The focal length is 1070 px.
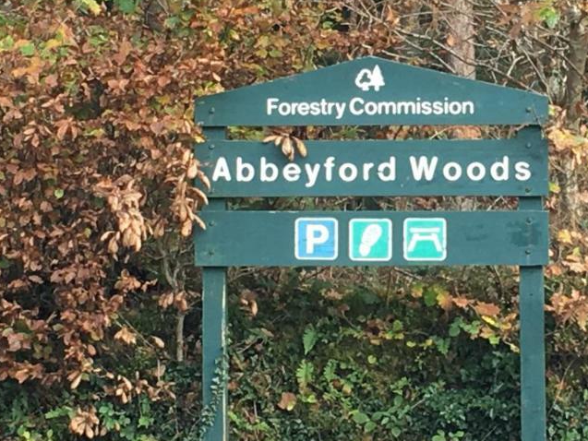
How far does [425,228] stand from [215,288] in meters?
1.25

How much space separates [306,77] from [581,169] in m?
1.94

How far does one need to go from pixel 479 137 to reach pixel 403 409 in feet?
5.87

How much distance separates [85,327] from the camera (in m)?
6.15

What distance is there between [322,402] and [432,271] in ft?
3.47

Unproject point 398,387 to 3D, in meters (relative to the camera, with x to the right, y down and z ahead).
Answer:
(0.64, 1.02, 6.53)

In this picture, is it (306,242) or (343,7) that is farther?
(343,7)

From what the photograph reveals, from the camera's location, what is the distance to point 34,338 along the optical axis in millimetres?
6288

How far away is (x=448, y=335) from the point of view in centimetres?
659

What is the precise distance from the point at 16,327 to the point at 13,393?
50 centimetres

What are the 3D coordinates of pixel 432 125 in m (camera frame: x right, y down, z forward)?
(0.82, -0.56, 6.28)

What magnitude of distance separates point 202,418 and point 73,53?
7.19 ft

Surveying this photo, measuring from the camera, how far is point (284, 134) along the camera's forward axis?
6151mm

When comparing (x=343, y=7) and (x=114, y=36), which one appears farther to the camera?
(x=343, y=7)

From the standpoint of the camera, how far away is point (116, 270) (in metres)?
6.58

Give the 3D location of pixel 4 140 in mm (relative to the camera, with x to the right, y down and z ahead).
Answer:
(-1612, -449, 6113)

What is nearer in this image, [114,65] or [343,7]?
[114,65]

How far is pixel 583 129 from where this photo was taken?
6.40 meters

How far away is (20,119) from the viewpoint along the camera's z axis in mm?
6008

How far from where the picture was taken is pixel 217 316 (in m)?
6.25

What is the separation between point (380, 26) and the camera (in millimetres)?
7218
